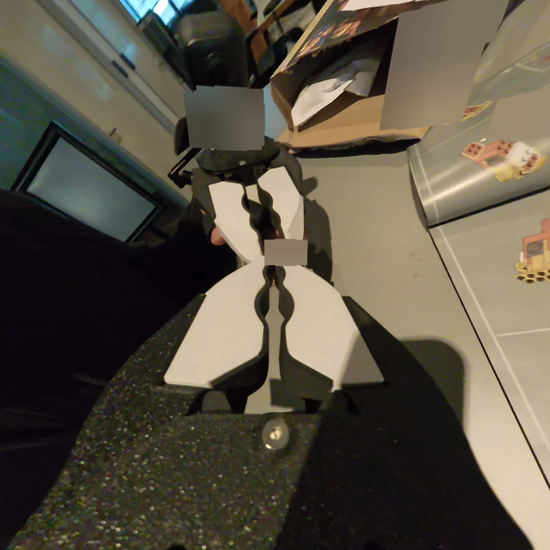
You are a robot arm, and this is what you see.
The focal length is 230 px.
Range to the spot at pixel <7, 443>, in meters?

0.153 m

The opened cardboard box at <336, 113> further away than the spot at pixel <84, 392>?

Yes

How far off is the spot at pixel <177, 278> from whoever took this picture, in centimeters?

35.7 cm

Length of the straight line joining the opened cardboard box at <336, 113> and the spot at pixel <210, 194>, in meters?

0.290 m

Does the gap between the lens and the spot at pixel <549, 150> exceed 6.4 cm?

Yes

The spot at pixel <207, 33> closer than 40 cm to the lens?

Yes

